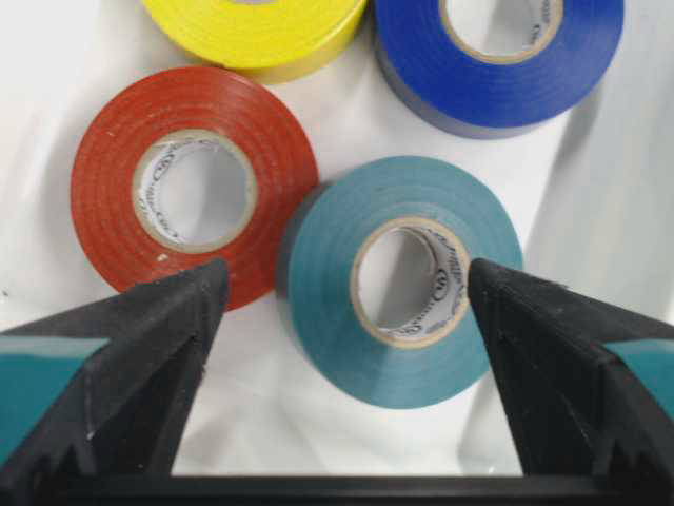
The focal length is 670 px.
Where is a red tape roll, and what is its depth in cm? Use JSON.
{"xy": [216, 100], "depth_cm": 19.3}
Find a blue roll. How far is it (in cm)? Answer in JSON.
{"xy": [469, 95], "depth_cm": 19.5}
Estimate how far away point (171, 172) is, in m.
0.207
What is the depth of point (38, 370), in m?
0.094
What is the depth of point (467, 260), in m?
0.186
